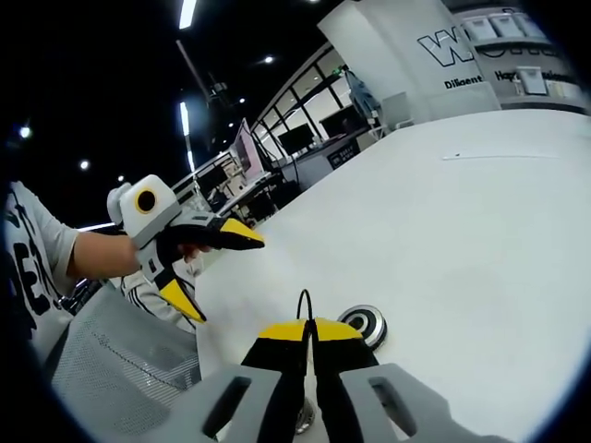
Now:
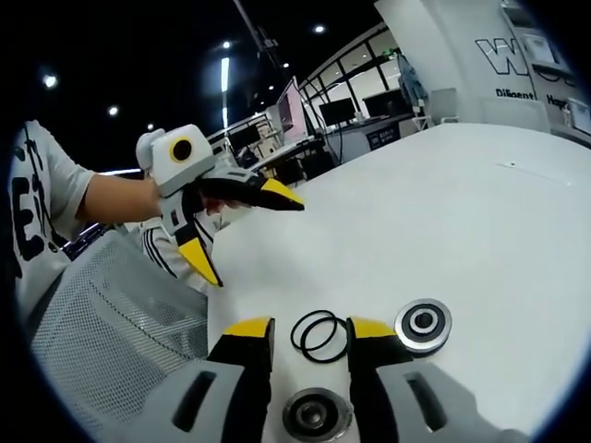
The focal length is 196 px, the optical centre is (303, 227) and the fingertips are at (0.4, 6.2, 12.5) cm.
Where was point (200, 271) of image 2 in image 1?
[184, 311]
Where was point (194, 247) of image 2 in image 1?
[174, 290]
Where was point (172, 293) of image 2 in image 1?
[168, 339]
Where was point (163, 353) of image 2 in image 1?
[170, 391]
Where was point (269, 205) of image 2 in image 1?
[231, 246]
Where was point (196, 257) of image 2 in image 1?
[178, 298]
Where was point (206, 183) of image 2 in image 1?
[174, 230]
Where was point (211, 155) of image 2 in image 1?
[174, 203]
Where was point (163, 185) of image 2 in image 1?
[136, 236]
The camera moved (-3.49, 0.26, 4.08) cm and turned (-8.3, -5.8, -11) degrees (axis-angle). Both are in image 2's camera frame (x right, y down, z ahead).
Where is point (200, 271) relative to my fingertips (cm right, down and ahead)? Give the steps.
Same point in image 1: (184, 311)
Lens distortion: too large to triangulate
Depth ≈ 13.5 cm
Right of the camera ≈ -8.0 cm
Down from the camera ≈ 3.5 cm
Offset = (right, down, depth) − fingertips = (-8.0, 3.5, 13.5) − (0.4, 6.2, 12.5) = (-8.4, -2.7, 1.0) cm
Between the fingers? no
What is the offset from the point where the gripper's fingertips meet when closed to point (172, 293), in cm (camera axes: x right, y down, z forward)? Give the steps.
Same point in image 1: (168, 339)
Lens distortion: too large to triangulate
Depth ≈ 21.5 cm
Right of the camera ≈ -18.1 cm
Down from the camera ≈ 9.2 cm
Offset = (right, down, depth) − fingertips = (-18.1, 9.2, 21.5) − (0.4, 6.2, 12.5) = (-18.5, 3.0, 9.0) cm
Between the fingers? no
